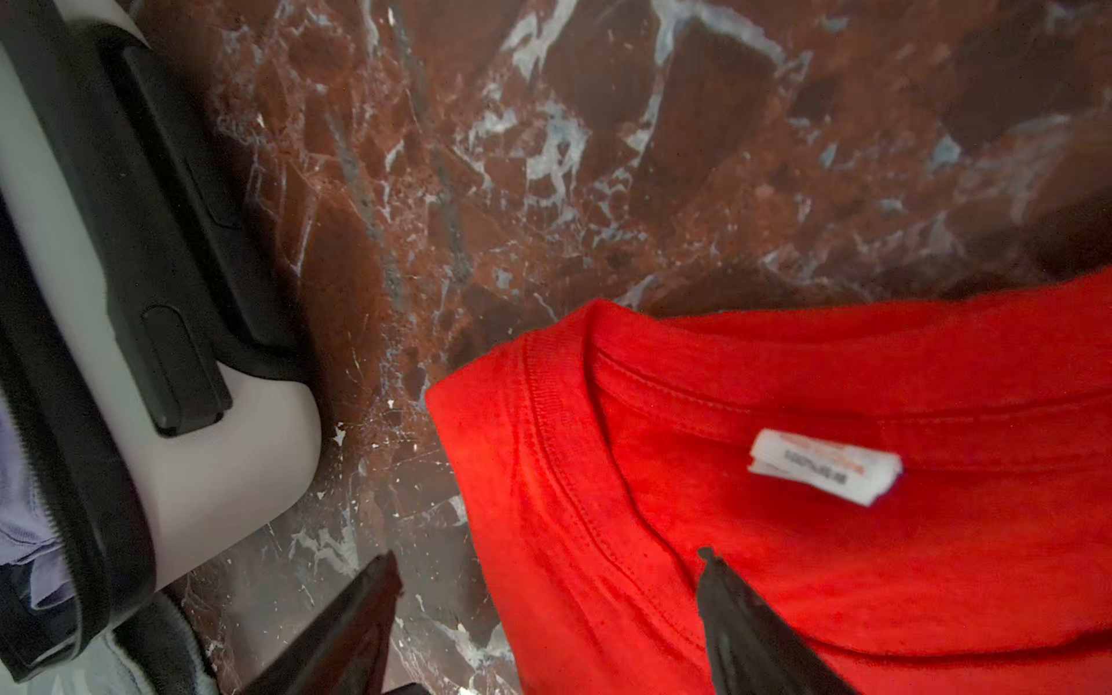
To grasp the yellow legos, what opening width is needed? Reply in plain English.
I can't find the yellow legos in this picture.

Point to the white label.
<825, 465>

